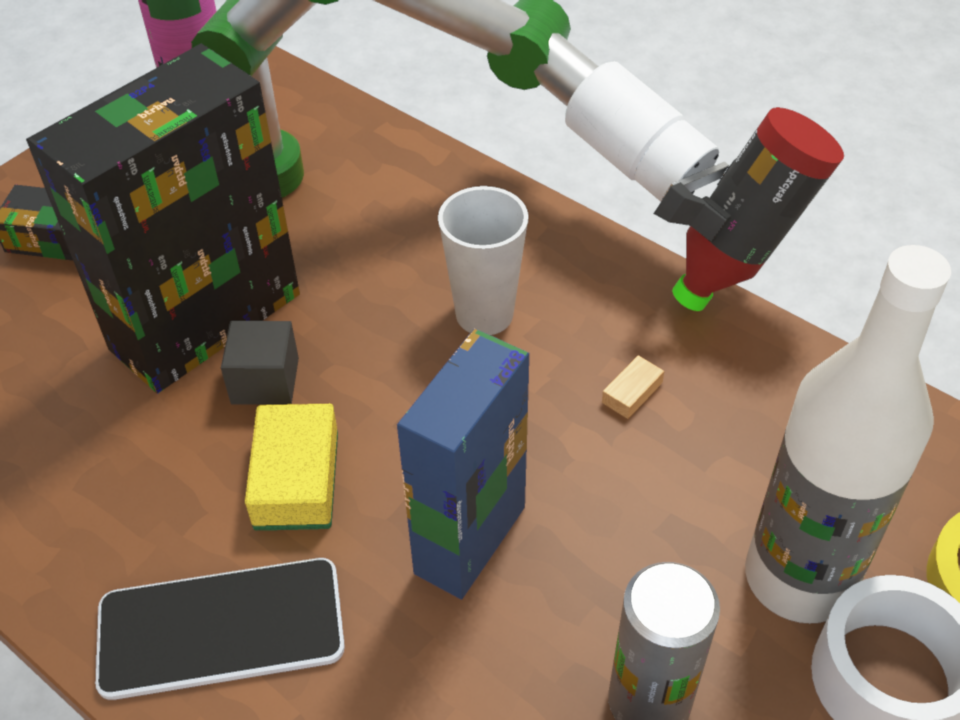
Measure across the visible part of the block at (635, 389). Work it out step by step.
Physical span ≈ 2.9 cm
Edge pixels: (619, 374), (646, 399)
Span in the image = sqrt((646 - 619)^2 + (399 - 374)^2) = 37 px
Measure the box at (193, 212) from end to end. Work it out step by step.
Physical span ≈ 16.0 cm
Edge pixels: (73, 260), (277, 179)
Span in the image = sqrt((277 - 73)^2 + (260 - 179)^2) = 219 px
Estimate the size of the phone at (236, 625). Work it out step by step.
Physical span ≈ 16.0 cm
Edge pixels: (97, 647), (339, 609)
Span in the image = sqrt((339 - 97)^2 + (647 - 609)^2) = 245 px
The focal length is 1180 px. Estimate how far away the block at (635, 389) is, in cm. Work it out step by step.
Depth = focal length * physical span / span in the image = 1180 * 2.9 / 37 = 92.5 cm
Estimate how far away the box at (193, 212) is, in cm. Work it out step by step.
Depth = focal length * physical span / span in the image = 1180 * 16.0 / 219 = 86.2 cm
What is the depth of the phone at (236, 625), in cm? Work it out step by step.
Depth = focal length * physical span / span in the image = 1180 * 16.0 / 245 = 77.1 cm
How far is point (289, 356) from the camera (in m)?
0.903
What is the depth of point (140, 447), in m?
0.891
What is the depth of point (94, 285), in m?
0.873
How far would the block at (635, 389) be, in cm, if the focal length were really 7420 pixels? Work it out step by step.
Depth = focal length * physical span / span in the image = 7420 * 2.9 / 37 = 581.6 cm
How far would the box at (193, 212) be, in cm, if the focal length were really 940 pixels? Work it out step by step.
Depth = focal length * physical span / span in the image = 940 * 16.0 / 219 = 68.7 cm
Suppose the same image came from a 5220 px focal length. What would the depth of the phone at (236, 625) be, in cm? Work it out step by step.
Depth = focal length * physical span / span in the image = 5220 * 16.0 / 245 = 340.9 cm
